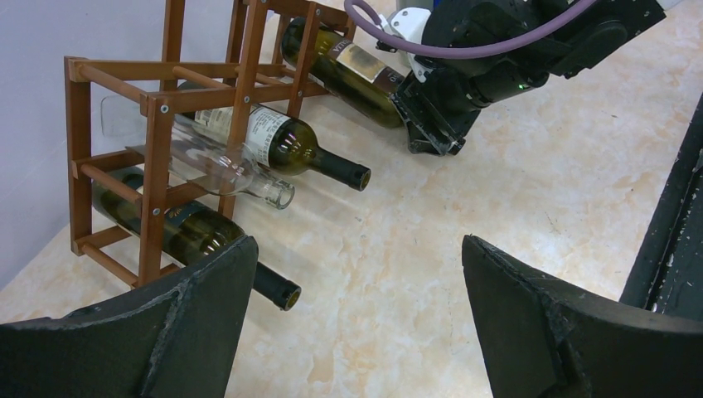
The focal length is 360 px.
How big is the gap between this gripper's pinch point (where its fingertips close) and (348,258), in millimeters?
322

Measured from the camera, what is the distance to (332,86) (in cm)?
50.3

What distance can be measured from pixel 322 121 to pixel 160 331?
517 millimetres

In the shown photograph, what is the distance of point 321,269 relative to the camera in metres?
0.464

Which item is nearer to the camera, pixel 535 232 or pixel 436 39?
pixel 436 39

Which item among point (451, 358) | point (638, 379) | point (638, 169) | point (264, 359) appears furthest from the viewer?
point (638, 169)

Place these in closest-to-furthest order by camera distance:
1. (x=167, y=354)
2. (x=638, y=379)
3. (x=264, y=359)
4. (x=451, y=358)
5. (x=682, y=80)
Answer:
(x=638, y=379) → (x=167, y=354) → (x=451, y=358) → (x=264, y=359) → (x=682, y=80)

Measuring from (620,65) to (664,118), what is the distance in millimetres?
108

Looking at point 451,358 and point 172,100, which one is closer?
point 172,100

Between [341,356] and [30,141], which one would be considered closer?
[341,356]

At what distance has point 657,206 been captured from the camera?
440mm

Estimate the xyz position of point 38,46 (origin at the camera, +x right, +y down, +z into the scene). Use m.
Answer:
(-0.393, -0.188, 0.438)

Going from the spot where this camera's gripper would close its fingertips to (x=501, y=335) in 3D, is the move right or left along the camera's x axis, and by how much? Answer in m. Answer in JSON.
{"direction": "right", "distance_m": 0.044}

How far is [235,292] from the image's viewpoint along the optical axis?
0.123 meters

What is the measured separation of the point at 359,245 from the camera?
47.1 centimetres

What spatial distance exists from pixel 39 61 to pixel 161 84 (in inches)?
6.40

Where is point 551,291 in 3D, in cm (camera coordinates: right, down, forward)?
(4.8, 2.3, 8.8)

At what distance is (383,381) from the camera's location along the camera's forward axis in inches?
15.64

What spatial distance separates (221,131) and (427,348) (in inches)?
13.93

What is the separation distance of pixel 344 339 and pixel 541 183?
32.4cm

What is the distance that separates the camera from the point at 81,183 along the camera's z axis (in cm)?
39.3

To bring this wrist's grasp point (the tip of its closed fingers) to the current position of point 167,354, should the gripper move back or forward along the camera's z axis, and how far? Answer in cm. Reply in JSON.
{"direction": "back", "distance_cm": 7.0}

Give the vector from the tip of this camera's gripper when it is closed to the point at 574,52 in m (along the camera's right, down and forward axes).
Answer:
(0.173, -0.136, 0.133)

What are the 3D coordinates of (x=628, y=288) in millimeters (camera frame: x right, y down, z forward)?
(310, 102, 405)

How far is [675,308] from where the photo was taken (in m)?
0.385

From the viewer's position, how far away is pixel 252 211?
516 mm

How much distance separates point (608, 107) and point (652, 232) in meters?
0.190
